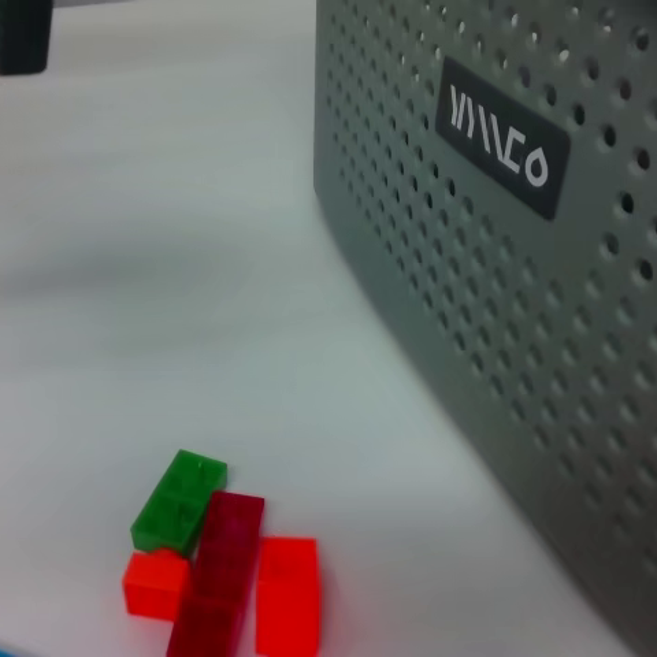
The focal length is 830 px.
For the green block at (x=170, y=519) versus the small black label in the camera frame, the vertical direction is down.
Left/right direction to push the green block at (x=170, y=519) to the small black label: right.
